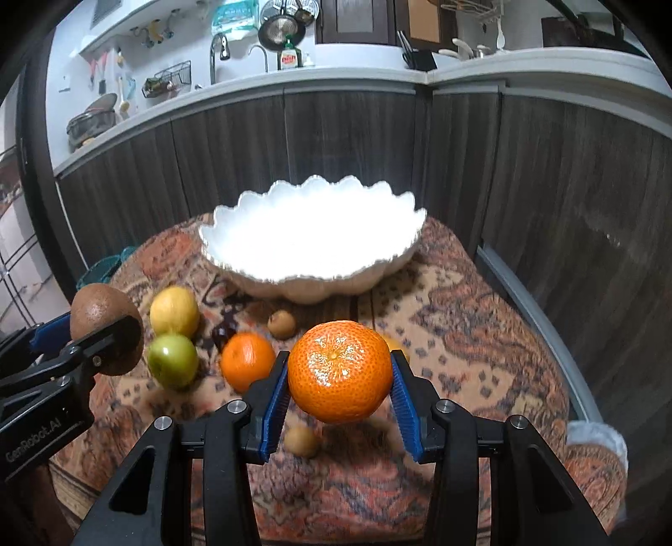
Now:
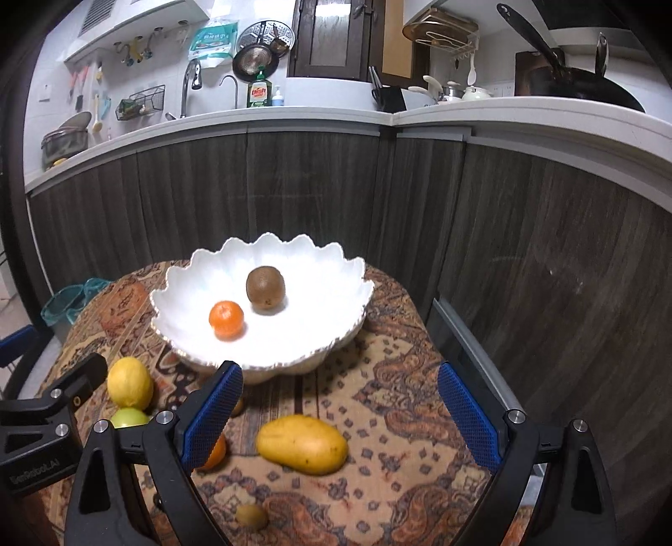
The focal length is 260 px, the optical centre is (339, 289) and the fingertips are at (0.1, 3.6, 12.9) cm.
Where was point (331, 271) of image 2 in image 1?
[381, 204]
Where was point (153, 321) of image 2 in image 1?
[204, 251]
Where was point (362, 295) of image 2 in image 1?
[415, 221]
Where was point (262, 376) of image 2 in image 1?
[319, 294]
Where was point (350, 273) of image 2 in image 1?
[400, 206]
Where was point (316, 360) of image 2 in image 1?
[375, 274]
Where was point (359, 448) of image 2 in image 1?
[418, 368]
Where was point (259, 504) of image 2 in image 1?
[310, 429]
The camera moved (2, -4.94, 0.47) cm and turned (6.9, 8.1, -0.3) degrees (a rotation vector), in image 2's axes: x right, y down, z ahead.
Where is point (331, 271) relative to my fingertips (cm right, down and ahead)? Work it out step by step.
In image 1: (381, 204)
Lens distortion: too large to triangulate
Depth by eye ≈ 38.6 cm
Right of the camera = (x − centre x) × depth ÷ focal length = (331 − 339) × 38.6 ÷ 260 = -1.2 cm
Down from the camera = (y − centre y) × depth ÷ focal length = (271 − 289) × 38.6 ÷ 260 = -2.7 cm
From the fingertips = (right, down, depth) − fingertips = (-1.2, -2.7, 38.6) − (0.1, 3.6, 12.9) = (-1.3, -6.3, 25.7) cm
Between the fingers? no
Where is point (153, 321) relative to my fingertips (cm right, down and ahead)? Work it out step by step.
In image 1: (204, 251)
Lens distortion: too large to triangulate
Depth by eye ≈ 22.2 cm
Right of the camera ≈ -19.7 cm
Down from the camera ≈ 3.4 cm
From the fingertips = (right, down, depth) − fingertips = (-19.7, 3.4, 22.2) − (0.1, 3.6, 12.9) = (-19.8, -0.2, 9.3) cm
Between the fingers? no
